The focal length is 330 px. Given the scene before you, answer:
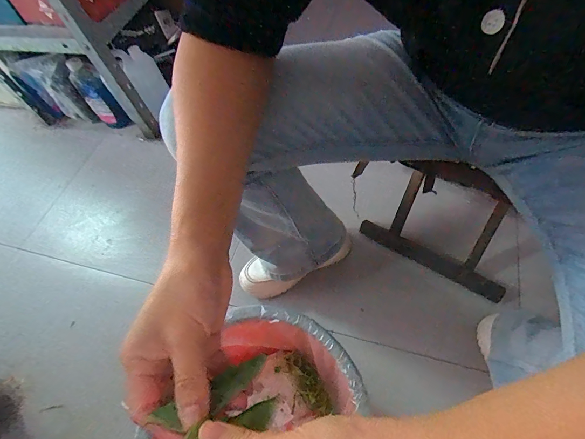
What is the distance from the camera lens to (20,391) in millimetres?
652

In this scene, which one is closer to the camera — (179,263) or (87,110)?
(179,263)

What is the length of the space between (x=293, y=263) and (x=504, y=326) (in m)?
0.354

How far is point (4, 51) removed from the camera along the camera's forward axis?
0.902 meters

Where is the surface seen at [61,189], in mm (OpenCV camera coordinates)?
(-648, -83, 929)

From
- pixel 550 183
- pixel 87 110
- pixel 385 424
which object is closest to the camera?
pixel 385 424

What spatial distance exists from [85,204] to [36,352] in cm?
37.7

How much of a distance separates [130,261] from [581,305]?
889mm

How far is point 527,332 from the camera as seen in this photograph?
1.329 ft

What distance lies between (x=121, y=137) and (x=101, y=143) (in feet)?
0.197

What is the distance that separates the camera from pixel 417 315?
649 millimetres

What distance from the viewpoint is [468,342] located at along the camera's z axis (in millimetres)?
587

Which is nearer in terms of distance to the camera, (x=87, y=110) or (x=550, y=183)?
(x=550, y=183)

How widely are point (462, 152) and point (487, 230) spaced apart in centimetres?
26.5

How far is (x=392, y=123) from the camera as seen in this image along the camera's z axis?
387 millimetres

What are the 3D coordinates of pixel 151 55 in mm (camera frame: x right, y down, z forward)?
(-409, -476, 963)

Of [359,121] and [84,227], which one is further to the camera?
[84,227]

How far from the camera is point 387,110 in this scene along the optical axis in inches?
15.03

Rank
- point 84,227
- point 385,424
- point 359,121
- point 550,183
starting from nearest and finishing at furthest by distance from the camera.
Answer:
point 385,424 < point 550,183 < point 359,121 < point 84,227

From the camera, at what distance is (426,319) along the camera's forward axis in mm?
638

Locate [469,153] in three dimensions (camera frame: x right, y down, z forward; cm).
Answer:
(20.8, -7.7, 38.0)

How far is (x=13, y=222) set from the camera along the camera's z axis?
0.918 meters

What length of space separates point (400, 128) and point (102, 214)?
80.8 centimetres
